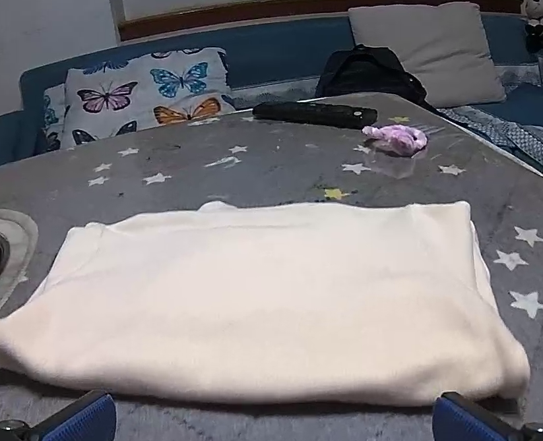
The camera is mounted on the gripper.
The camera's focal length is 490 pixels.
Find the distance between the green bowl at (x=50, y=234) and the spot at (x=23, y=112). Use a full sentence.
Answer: I don't see any green bowl in this image.
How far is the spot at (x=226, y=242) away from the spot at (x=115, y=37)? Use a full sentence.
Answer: The actual distance between the spot at (x=226, y=242) and the spot at (x=115, y=37) is close to 194 cm.
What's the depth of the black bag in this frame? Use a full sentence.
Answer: The camera is separated from the black bag by 175 cm.
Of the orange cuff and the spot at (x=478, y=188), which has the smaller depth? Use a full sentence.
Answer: There isn't an orange cuff in this view.
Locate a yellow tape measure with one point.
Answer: I don't see the yellow tape measure anywhere in the frame.
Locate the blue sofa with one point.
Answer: (x=274, y=59)
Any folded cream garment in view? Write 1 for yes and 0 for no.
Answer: 1
